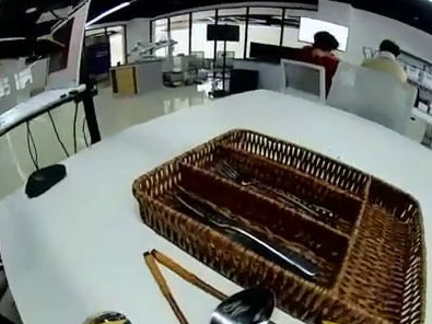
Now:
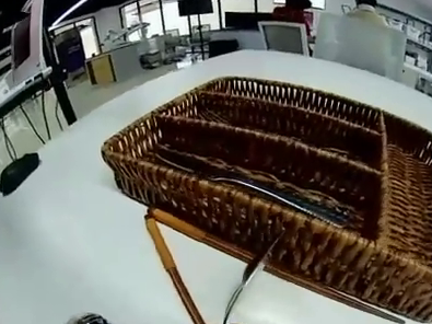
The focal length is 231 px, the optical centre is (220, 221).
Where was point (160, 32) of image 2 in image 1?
[186, 51]
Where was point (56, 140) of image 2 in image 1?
[82, 156]
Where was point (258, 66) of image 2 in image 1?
[273, 111]
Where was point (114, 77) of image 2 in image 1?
[135, 89]
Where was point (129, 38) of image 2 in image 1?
[155, 53]
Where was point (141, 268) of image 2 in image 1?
[156, 286]
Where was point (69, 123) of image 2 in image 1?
[94, 141]
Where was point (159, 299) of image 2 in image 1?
[168, 311]
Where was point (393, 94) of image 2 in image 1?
[394, 150]
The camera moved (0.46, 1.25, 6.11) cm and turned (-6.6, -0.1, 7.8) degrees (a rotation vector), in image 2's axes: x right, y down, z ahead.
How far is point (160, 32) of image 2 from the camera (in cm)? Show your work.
In image 1: (186, 51)
Lens distortion: too large to triangulate
Depth by eye ≈ 419.0 cm
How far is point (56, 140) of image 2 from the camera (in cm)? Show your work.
In image 1: (82, 156)
Lens distortion: too large to triangulate
Depth by eye ≈ 37.7 cm
